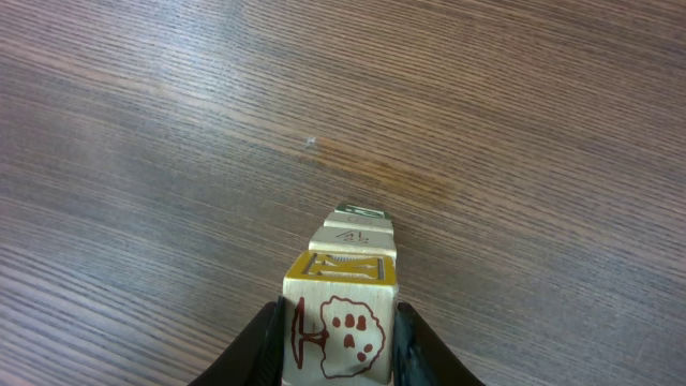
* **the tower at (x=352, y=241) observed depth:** 5.0in.
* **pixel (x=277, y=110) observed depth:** 8.2in.
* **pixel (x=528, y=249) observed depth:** 7.9in.
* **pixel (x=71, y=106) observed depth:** 8.6in.
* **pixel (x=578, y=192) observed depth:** 7.7in.
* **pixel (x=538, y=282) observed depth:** 8.0in.
